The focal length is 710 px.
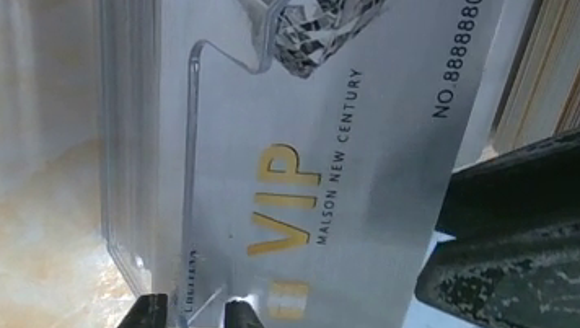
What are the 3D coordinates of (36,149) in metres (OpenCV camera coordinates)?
(-0.056, -0.003, 0.150)

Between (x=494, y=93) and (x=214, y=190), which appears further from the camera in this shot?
(x=494, y=93)

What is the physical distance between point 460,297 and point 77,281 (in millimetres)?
95

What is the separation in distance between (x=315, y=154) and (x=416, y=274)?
0.115 feet

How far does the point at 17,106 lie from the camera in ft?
0.468

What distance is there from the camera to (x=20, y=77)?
14.0 cm

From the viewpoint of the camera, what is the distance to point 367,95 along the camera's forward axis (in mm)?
131

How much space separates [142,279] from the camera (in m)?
0.164

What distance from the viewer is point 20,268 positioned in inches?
6.43

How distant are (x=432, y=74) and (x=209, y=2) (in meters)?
0.041

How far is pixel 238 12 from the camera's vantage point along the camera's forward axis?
0.122 meters

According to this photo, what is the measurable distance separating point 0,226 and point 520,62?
157 mm

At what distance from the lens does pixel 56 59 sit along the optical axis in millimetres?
143

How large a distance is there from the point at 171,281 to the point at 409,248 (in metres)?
0.050

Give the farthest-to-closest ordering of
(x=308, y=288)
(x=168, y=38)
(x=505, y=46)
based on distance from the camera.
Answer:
(x=505, y=46)
(x=308, y=288)
(x=168, y=38)

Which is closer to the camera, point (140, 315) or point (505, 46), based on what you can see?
point (140, 315)

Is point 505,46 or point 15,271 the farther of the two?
point 505,46

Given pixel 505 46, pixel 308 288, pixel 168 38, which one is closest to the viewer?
pixel 168 38

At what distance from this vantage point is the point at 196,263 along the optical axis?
0.148 meters

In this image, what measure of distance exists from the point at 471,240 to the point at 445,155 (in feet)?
0.053

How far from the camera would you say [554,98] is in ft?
0.703

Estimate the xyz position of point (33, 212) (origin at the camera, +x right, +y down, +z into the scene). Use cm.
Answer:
(-6.0, 1.1, 15.8)

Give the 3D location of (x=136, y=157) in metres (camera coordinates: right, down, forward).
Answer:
(-0.032, -0.001, 0.142)
